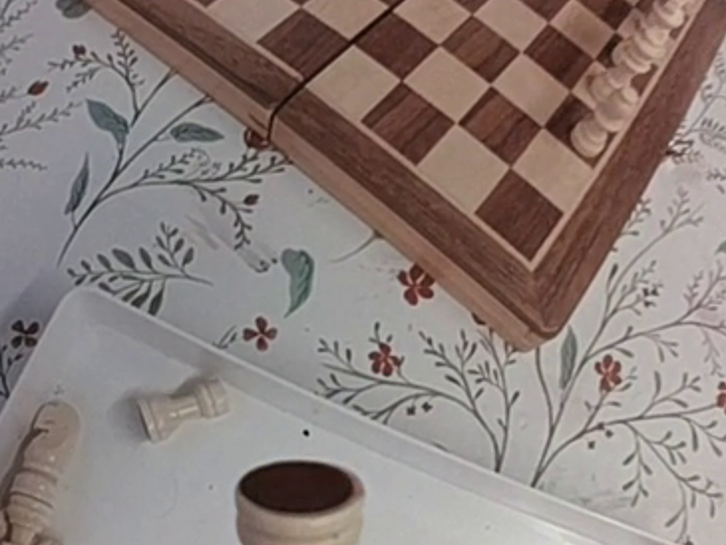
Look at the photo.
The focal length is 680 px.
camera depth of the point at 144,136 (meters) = 0.279
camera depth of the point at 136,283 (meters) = 0.256
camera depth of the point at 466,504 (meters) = 0.252
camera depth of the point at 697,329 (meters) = 0.307
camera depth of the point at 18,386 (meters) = 0.198
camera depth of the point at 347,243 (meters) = 0.281
